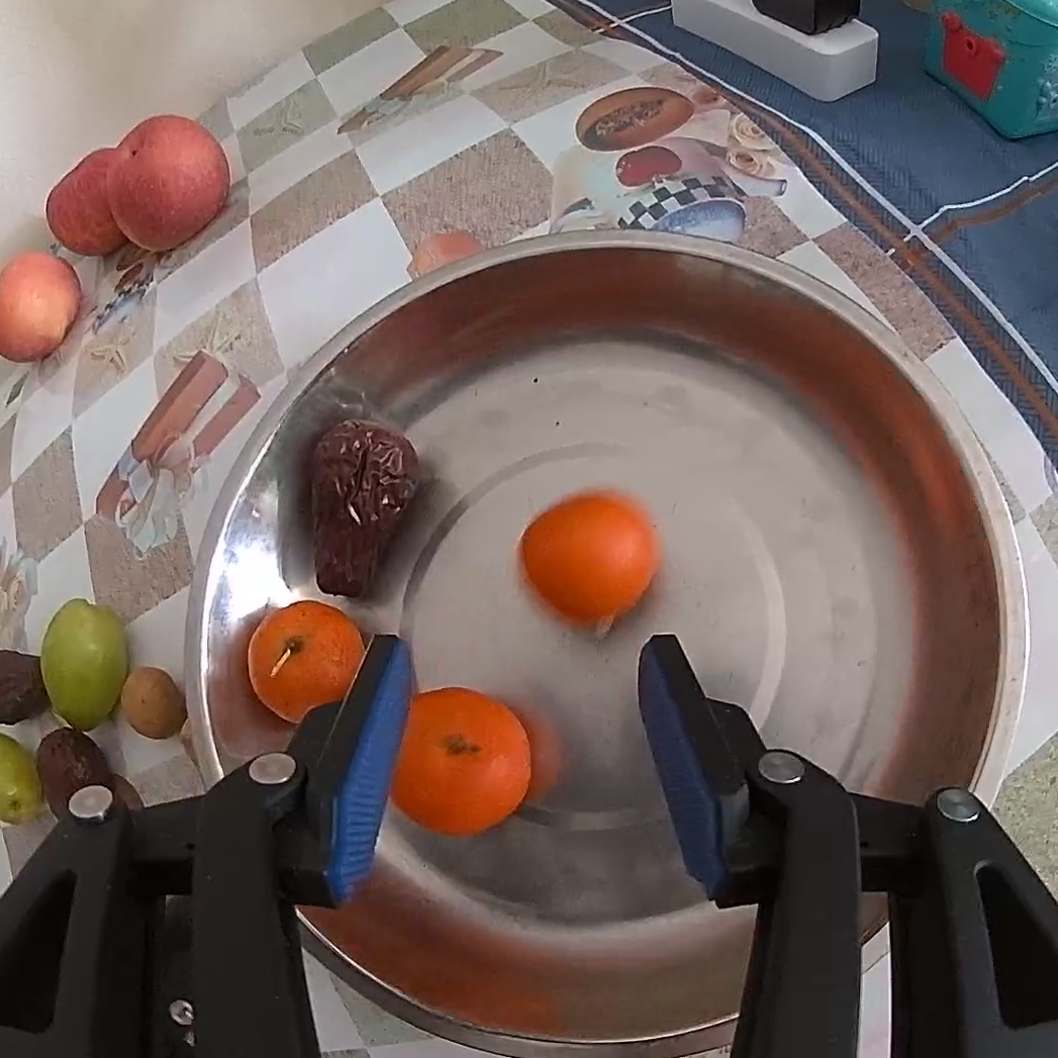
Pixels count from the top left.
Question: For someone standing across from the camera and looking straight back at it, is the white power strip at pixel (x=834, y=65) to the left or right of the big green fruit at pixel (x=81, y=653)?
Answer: left

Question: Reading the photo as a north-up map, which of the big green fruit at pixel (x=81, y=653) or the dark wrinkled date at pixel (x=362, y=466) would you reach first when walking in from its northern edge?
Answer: the dark wrinkled date

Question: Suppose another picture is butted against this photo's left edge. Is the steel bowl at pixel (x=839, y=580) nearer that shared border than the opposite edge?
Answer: no

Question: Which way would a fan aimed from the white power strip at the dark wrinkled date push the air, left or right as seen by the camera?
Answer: left

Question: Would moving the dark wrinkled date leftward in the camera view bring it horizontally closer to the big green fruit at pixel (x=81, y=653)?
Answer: yes

